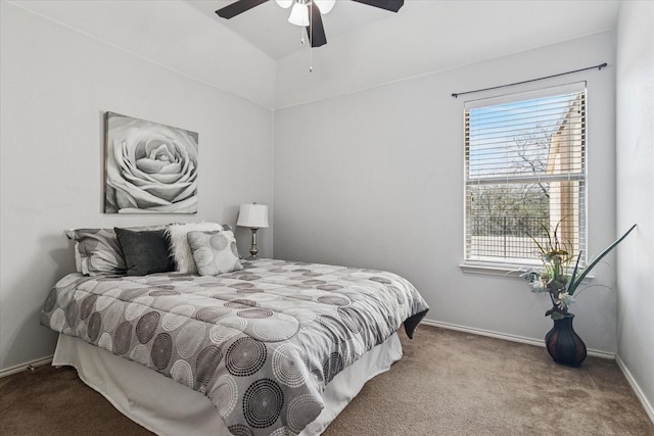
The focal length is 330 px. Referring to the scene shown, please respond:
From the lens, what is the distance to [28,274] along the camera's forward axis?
235cm

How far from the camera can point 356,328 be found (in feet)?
5.78

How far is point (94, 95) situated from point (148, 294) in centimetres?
182

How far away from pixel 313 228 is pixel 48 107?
269 cm

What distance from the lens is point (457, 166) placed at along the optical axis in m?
3.22

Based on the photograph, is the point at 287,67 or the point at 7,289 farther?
the point at 287,67

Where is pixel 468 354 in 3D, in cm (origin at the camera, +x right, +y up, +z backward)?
(112, -109, -262)

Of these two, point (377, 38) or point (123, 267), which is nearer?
point (123, 267)

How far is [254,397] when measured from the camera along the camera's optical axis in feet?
3.93

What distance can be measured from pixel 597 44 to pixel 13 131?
173 inches

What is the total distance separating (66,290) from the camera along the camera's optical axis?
223cm

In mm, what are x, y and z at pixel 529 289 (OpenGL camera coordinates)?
(1781, -628, -2904)

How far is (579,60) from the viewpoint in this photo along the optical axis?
2.69 metres

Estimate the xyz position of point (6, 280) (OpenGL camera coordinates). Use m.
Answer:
(-2.18, -0.42, -2.25)

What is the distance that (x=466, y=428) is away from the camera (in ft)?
5.55

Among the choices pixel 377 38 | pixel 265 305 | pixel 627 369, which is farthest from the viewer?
pixel 377 38

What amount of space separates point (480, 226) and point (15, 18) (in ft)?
13.1

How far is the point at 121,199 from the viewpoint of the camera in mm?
2832

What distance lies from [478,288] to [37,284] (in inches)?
142

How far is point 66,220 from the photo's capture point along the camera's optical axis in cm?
252

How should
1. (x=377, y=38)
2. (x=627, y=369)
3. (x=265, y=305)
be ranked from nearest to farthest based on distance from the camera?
(x=265, y=305), (x=627, y=369), (x=377, y=38)

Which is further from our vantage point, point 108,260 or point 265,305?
point 108,260

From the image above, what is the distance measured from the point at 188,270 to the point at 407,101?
8.80ft
